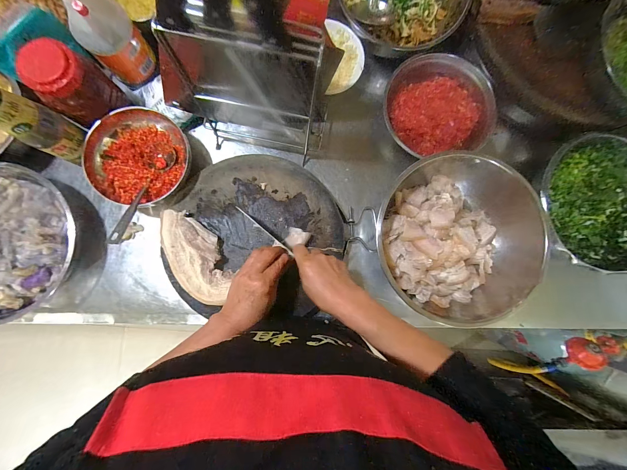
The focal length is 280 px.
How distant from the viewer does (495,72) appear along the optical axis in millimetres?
520

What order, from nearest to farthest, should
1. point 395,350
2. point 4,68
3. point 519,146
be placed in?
point 395,350, point 4,68, point 519,146

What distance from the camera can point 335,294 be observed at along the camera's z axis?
37.3cm

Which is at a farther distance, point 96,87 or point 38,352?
point 38,352

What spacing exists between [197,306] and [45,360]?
1365 millimetres

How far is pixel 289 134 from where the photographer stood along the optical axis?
0.558 meters

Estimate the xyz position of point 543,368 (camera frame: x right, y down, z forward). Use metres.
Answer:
(0.611, 0.354, 0.733)

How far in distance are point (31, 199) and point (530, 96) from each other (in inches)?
36.38

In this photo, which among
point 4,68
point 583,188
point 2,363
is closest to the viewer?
point 4,68

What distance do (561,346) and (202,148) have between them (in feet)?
3.648

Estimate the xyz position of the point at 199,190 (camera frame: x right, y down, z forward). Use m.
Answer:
(-0.207, -0.080, 0.501)

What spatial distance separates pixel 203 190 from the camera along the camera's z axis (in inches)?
19.77

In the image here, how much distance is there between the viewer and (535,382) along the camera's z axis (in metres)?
1.135

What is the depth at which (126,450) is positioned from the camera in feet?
0.509

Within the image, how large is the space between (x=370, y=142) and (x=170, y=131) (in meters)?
0.388

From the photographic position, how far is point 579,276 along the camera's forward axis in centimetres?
50.1

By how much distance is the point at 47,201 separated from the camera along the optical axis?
1.577ft

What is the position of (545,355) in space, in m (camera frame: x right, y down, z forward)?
(0.710, 0.369, 0.846)

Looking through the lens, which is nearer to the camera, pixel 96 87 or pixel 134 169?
pixel 96 87

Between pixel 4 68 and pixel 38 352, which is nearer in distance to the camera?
pixel 4 68

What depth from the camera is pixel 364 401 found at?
0.593ft

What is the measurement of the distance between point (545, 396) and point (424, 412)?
1.322 m

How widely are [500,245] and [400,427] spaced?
48.2 centimetres
